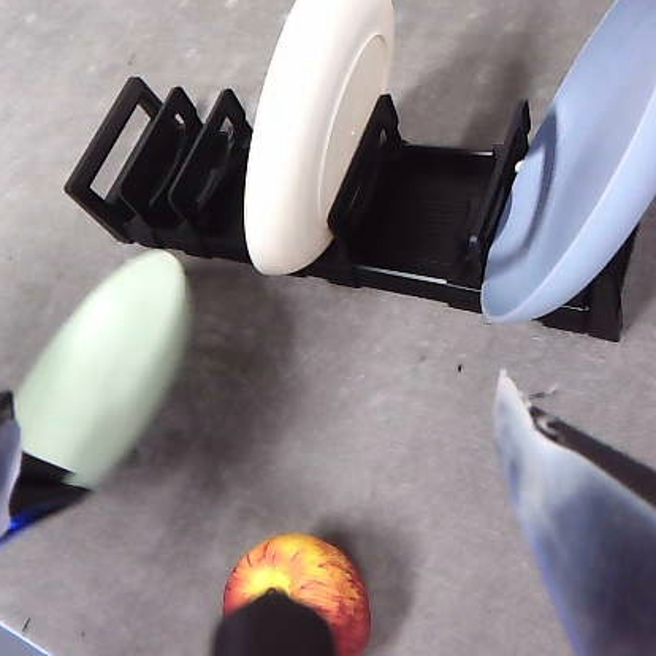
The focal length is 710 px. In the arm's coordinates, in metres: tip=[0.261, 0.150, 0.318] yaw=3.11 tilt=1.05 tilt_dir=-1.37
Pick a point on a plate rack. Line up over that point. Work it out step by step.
Plate rack: at (409, 236)
Spot straight below the gripper: below the image
Offset right in the image ≈ -0.001 m
Offset up in the image ≈ 0.259 m
Image right, in the arm's axes = (cos(yaw), sin(yaw)) = (cos(3.11), sin(3.11)) = (-1.000, 0.032)
Image up, in the arm's axes = (-sin(yaw), cos(yaw)) = (-0.032, -1.000)
Move = offset right · image right + offset up · image up = -0.001 · (-1.000, 0.032) + 0.259 · (-0.032, -1.000) = (-0.007, -0.259) m
New position = tip + move = (0.261, 0.150) + (-0.007, -0.259) = (0.254, -0.109) m
Length of the move = √((-0.007)² + (-0.259)²) = 0.259 m
Lined up before the move (within 0.02 m)? 0.259 ≥ 0.02, so no
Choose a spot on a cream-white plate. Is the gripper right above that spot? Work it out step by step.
Cream-white plate: at (317, 110)
Spot straight below the gripper: below the image
Offset right in the image ≈ -0.019 m
Offset up in the image ≈ 0.227 m
Image right, in the arm's axes = (cos(yaw), sin(yaw)) = (cos(3.11), sin(3.11)) = (-1.000, 0.032)
Image up, in the arm's axes = (-sin(yaw), cos(yaw)) = (-0.032, -1.000)
Move = offset right · image right + offset up · image up = -0.019 · (-1.000, 0.032) + 0.227 · (-0.032, -1.000) = (0.012, -0.228) m
New position = tip + move = (0.261, 0.150) + (0.012, -0.228) = (0.273, -0.078) m
Length of the move = √(0.012² + (-0.228)²) = 0.228 m
Lined up (within 0.02 m)? 0.228 ≥ 0.02, so no
